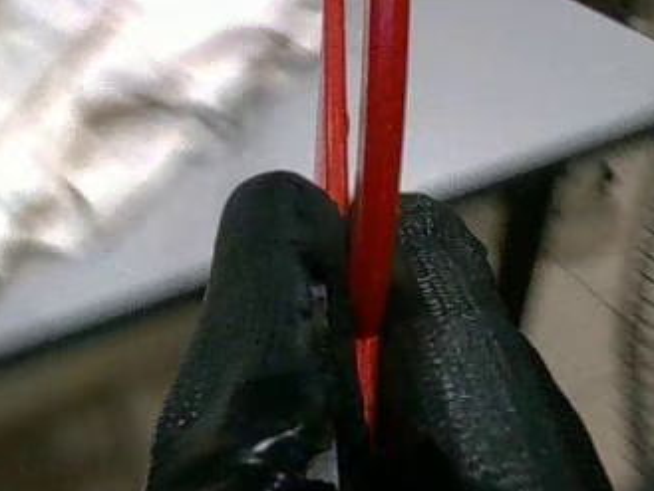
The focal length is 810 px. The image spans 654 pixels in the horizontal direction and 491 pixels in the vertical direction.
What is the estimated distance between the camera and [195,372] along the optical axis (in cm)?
6.3

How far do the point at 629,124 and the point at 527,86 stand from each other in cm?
5.1

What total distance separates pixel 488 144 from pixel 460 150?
0.045ft

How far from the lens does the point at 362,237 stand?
0.07m

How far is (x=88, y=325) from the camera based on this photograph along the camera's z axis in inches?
10.67

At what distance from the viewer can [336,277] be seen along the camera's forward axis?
7.0 cm

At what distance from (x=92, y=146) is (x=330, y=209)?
26.4cm

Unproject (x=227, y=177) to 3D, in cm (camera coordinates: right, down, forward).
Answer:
(-4.1, -2.8, 33.2)

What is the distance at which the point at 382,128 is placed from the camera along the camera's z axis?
2.96 inches

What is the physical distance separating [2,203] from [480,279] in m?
0.25

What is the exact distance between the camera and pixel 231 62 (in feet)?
1.17

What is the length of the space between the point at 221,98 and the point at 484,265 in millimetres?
282

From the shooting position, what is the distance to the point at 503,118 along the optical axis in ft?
1.24

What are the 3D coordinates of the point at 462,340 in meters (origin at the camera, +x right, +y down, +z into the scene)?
(0.011, 0.008, 0.067)

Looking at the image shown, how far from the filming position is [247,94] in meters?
0.36

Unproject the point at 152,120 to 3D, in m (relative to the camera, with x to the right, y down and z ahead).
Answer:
(-0.075, -0.053, 0.337)

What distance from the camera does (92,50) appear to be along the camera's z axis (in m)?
0.34
